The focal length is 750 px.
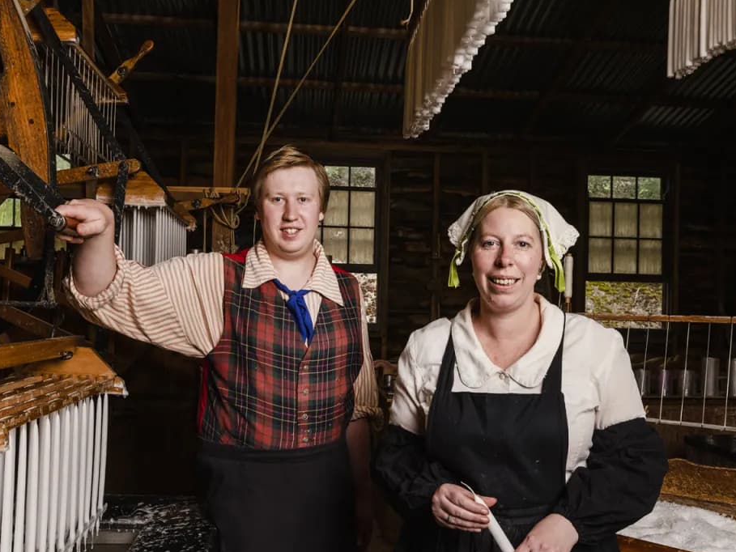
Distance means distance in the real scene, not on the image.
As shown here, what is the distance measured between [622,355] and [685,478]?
4.59 feet

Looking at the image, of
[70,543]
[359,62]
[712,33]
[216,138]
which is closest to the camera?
[70,543]

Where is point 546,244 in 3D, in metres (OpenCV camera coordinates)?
(0.47, -0.08, 2.01)

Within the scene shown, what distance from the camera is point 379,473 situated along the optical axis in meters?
2.03

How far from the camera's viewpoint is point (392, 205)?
33.3ft

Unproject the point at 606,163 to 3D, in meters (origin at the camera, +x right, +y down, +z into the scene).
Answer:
(3.26, -1.53, 10.42)

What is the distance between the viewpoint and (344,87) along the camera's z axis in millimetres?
8973

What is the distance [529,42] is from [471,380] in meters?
7.16

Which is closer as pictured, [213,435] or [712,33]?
[213,435]

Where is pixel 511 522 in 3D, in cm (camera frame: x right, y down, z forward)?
(37, 63, 189)

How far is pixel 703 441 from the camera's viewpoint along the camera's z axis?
4.44 meters

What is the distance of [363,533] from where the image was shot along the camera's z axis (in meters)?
2.48

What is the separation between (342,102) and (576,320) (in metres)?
7.73

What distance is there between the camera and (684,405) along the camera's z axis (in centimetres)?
657

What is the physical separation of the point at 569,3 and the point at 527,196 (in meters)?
6.67

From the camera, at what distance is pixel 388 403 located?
172 inches

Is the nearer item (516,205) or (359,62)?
(516,205)

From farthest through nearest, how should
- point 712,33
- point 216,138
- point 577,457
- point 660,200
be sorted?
point 660,200
point 216,138
point 712,33
point 577,457

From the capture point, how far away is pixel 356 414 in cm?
244

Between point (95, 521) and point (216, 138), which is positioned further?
point (216, 138)

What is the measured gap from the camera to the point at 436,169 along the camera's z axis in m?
10.1

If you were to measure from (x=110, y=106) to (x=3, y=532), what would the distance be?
3328 mm

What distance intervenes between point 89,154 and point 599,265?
8192 mm
